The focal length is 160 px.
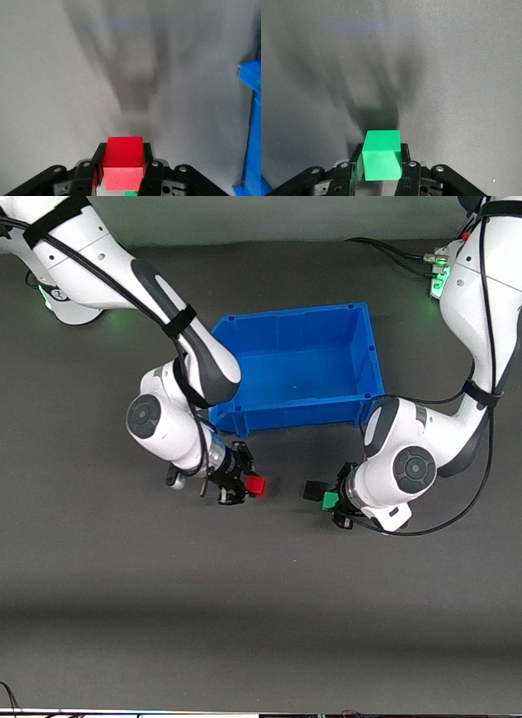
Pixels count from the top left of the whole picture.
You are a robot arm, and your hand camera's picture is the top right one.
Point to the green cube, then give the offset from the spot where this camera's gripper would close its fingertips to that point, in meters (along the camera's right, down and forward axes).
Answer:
(381, 155), offset (0.001, -0.014, -0.025)

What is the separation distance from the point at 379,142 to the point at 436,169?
0.061 metres

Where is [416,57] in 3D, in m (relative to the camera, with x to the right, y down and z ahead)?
(0.022, -0.040, 0.149)

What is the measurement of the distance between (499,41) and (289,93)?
8.56 inches

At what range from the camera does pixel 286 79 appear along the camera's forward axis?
168 mm

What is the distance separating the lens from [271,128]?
0.642 ft

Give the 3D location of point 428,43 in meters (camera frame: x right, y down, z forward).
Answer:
(0.032, -0.051, 0.143)

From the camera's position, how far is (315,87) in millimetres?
170

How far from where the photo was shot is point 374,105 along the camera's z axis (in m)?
0.172

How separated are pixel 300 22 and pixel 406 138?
160mm

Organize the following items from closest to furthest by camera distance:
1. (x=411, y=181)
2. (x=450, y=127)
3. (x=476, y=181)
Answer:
(x=411, y=181), (x=450, y=127), (x=476, y=181)

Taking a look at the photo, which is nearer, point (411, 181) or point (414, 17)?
point (411, 181)

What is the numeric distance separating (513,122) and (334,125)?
7.86 inches

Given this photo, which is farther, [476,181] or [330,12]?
[476,181]

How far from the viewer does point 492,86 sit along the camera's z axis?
154mm

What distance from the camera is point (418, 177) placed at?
97 mm

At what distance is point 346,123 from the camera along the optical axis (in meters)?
0.184

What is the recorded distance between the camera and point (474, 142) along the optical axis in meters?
0.181
